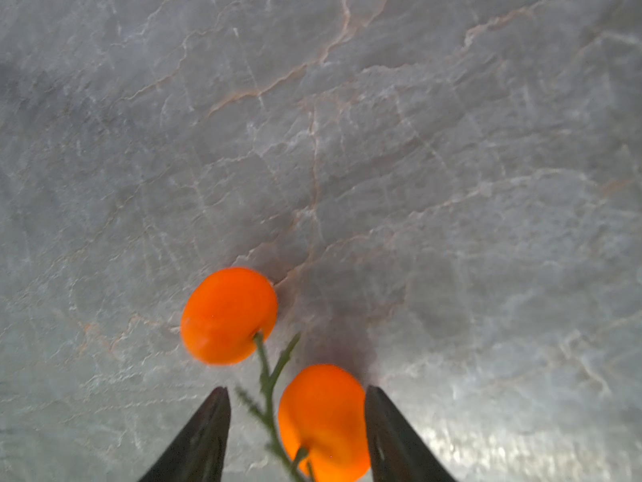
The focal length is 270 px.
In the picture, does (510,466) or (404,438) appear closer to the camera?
(404,438)

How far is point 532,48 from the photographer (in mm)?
107

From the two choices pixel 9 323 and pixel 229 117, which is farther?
pixel 9 323

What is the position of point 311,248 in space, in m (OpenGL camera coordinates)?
(-0.005, -0.004, -0.133)

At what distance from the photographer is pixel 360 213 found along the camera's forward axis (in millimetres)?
125

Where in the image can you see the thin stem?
(268, 375)

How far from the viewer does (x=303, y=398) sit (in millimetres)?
110

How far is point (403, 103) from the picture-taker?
119mm

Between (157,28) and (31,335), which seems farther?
(31,335)

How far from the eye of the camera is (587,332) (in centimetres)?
10.6

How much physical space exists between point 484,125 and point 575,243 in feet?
0.170

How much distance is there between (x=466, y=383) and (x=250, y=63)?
0.565ft

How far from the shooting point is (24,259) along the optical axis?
19.8 centimetres

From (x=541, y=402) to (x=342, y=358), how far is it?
7.7 centimetres

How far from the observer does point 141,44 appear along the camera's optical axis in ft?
0.510

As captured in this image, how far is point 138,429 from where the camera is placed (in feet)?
0.561

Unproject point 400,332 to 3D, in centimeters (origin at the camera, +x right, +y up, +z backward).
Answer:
(3.5, -3.9, -12.3)

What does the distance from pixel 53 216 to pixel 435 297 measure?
10.26 inches
